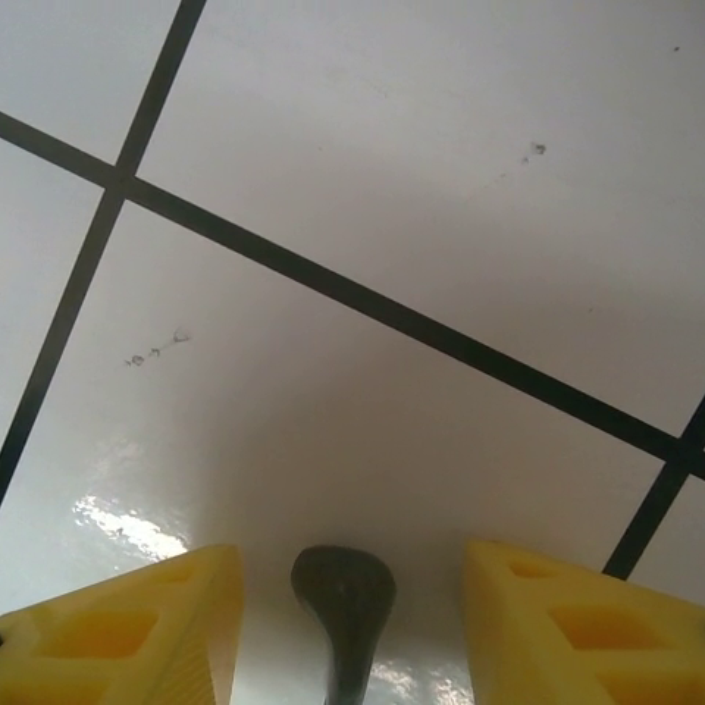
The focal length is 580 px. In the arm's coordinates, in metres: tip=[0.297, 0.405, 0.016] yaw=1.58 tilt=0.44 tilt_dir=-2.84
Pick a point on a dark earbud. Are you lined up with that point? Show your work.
Dark earbud: at (342, 592)
Going straight down, the gripper lands at: (350, 572)
Error right in the picture ~ -0.001 m
Error up in the picture ~ -0.003 m
Picture right, in the arm's axes = (cos(yaw), sin(yaw)) = (cos(1.58), sin(1.58)) = (-0.009, 1.000)
Picture up, in the arm's axes = (-sin(yaw), cos(yaw)) = (-1.000, -0.009)
Move = error right * picture right + error up * picture up = -0.001 * (-0.009, 1.000) + (-0.003) * (-1.000, -0.009) = (0.003, -0.001) m
Goal = tip + move = (0.297, 0.405) + (0.003, -0.001) = (0.300, 0.404) m
Length of the move = sqrt(0.003**2 + (-0.001)**2) = 0.003 m
Lined up (within 0.02 m)? 0.003 < 0.02, so yes
